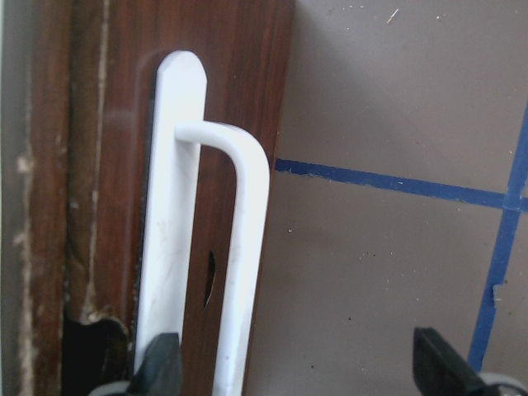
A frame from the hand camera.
Can you confirm the white handle seen at x=182, y=129 lies to the right of the end effector? no
